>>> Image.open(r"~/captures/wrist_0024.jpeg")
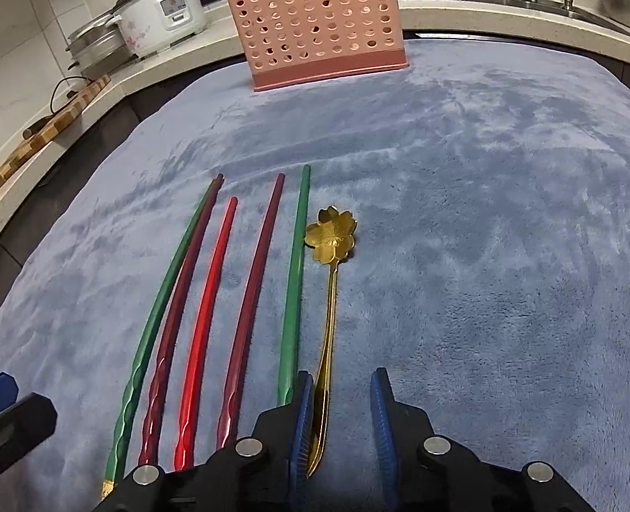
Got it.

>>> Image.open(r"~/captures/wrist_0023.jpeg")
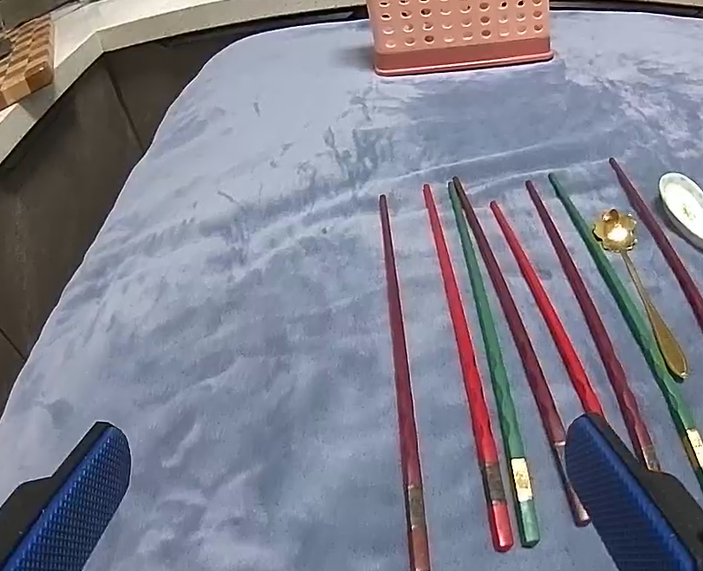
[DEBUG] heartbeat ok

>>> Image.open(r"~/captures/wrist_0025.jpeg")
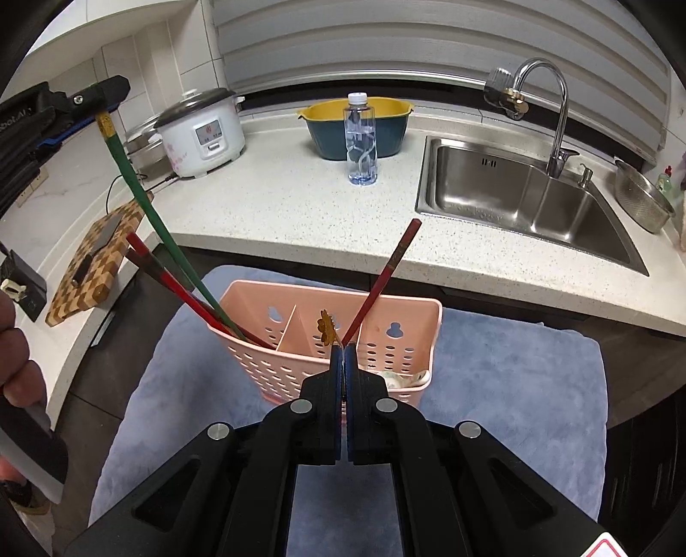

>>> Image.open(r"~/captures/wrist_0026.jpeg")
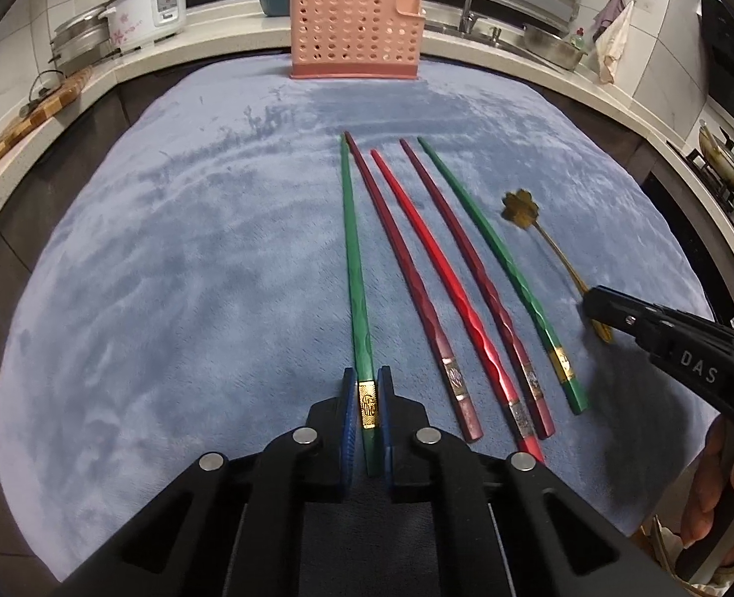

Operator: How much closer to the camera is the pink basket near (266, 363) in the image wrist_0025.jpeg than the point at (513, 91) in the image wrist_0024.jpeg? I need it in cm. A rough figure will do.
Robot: 4
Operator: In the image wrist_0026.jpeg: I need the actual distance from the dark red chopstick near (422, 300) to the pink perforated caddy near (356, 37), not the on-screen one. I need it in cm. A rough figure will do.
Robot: 37
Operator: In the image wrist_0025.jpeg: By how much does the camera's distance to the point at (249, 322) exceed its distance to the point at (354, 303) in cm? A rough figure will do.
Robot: 4
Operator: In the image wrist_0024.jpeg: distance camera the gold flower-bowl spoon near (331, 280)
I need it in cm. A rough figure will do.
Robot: 15
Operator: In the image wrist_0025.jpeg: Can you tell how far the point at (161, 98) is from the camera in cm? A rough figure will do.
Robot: 65
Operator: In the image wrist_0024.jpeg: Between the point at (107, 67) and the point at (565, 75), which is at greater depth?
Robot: point at (107, 67)
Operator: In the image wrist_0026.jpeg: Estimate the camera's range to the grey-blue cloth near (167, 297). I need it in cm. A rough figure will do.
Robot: 14
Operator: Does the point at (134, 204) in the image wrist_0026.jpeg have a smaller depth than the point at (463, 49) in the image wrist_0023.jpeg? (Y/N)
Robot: Y
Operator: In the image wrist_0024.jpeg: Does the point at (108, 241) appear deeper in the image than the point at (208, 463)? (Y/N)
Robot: Y
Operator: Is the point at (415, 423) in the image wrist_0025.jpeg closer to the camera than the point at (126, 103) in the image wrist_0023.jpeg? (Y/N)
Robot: Y
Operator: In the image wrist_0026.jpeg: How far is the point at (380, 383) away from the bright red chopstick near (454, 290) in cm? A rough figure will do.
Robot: 7
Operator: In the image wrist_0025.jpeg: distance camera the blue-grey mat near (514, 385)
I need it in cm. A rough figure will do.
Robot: 26
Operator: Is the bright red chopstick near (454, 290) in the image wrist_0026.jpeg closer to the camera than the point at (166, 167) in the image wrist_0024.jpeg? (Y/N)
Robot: Y
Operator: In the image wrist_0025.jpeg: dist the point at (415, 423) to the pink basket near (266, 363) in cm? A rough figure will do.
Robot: 16
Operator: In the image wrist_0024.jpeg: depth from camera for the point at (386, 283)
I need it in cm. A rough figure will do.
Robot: 14
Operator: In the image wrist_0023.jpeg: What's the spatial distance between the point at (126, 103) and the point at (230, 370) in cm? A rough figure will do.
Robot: 68
